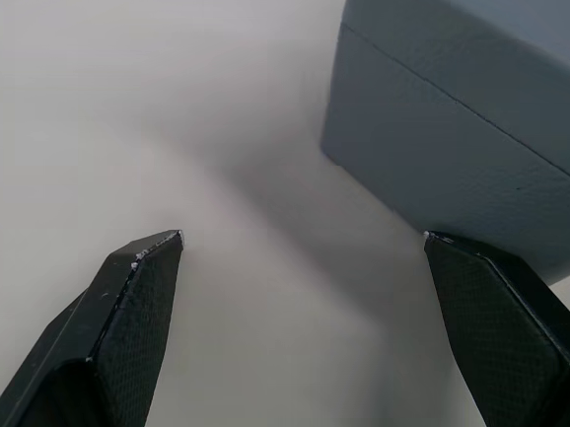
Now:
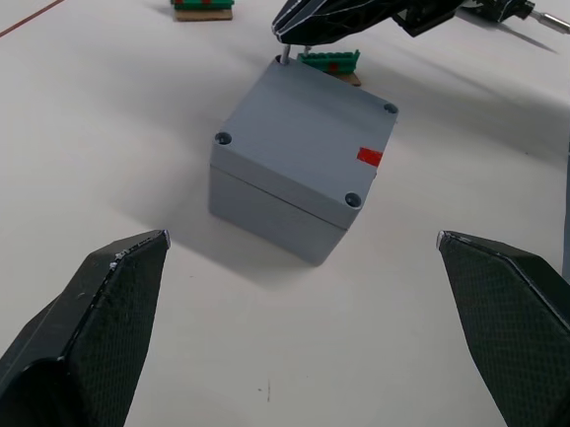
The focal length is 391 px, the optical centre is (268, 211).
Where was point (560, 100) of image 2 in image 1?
out of view
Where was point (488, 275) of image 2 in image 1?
on the gripper
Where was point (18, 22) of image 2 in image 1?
out of view
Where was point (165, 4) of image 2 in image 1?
out of view
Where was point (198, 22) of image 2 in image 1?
out of view
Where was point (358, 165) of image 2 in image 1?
out of view
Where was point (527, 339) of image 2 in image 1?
on the gripper
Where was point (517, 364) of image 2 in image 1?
on the gripper
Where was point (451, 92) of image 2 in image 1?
out of view
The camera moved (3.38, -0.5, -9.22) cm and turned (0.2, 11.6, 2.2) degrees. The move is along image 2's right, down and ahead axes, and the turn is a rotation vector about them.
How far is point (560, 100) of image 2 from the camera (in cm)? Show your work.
In image 1: out of view, so can't triangulate
Depth by eye ≈ 35.0 cm
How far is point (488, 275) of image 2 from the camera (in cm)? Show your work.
In image 1: it moves with the camera, so can't triangulate
Depth by eye ≈ 8.0 cm
